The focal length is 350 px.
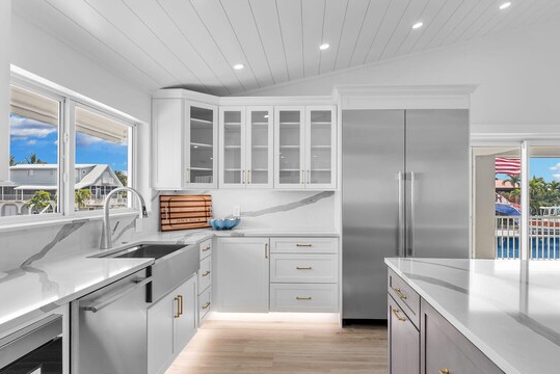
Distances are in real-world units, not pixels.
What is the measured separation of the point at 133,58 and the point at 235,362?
240 centimetres

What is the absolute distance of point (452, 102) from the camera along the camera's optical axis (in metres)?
3.21

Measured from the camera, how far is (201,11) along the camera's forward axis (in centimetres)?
220

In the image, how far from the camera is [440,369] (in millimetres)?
1187

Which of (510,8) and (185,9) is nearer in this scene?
(185,9)

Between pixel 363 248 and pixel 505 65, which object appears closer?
pixel 363 248

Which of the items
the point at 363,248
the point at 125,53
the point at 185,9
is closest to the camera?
the point at 185,9

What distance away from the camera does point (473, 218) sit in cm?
425

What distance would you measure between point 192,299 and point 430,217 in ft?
7.31

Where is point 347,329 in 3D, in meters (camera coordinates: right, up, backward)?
(0.63, -1.32, -3.18)

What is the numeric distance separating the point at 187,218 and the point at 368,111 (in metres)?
2.19

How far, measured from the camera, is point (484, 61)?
12.7 feet

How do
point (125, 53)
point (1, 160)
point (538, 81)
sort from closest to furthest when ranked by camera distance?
point (1, 160) < point (125, 53) < point (538, 81)

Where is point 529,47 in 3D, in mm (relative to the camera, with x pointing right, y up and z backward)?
(2836, 1588, -3851)

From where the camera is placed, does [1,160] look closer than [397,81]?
Yes

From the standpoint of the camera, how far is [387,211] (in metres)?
3.23

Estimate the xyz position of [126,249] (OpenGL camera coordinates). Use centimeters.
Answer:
(-115, -47, -266)

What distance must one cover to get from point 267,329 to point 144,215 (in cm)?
154

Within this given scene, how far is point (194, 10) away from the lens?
2.17 m

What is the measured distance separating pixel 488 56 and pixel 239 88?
286 centimetres

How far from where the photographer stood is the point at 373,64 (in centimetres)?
397

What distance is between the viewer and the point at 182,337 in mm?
2581

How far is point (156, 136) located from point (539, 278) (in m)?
3.26
